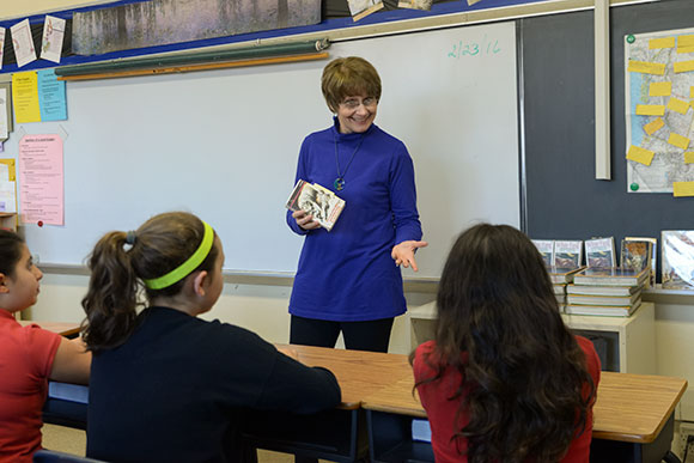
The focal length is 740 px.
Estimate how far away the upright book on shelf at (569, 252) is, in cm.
292.6
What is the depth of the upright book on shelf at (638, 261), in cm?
281.8
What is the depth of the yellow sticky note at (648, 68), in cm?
276.6
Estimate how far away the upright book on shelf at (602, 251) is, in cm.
287.7
